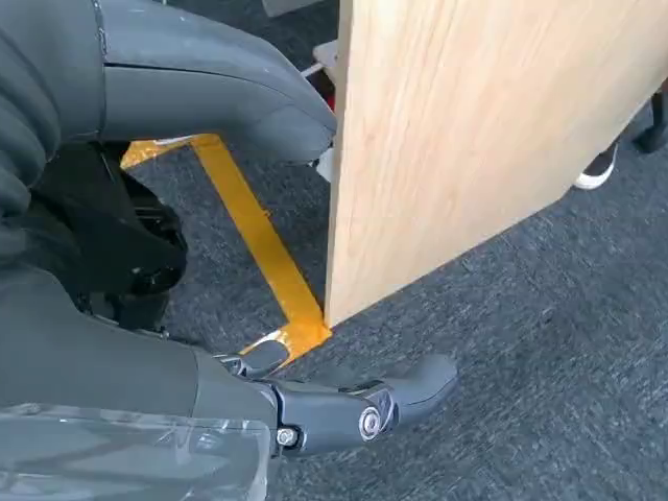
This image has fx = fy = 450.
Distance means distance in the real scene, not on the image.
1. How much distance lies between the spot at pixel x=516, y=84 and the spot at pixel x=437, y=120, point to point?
About 9.3 cm.
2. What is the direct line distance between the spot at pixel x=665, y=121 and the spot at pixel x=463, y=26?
About 86.2 cm.
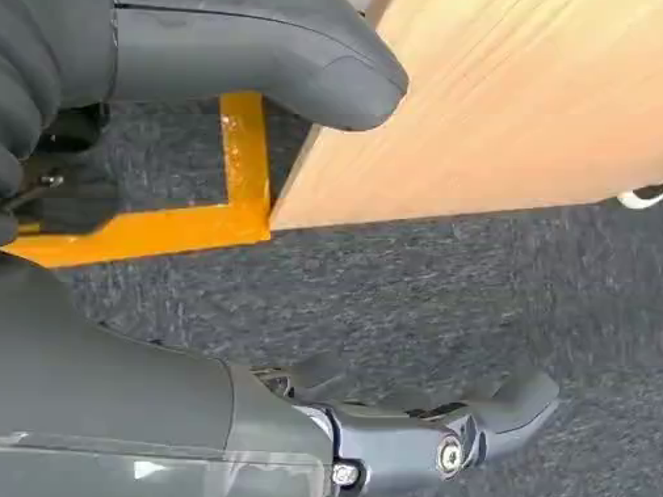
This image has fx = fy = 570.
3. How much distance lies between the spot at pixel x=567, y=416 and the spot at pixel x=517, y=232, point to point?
About 30.8 cm.
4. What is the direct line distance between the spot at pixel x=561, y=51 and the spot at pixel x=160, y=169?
About 62.2 cm.
